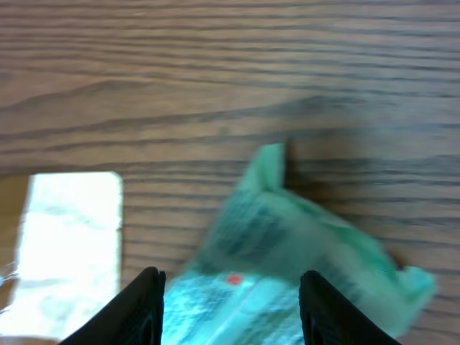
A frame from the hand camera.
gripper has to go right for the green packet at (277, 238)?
Yes
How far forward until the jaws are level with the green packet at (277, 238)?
Approximately 0.018 m
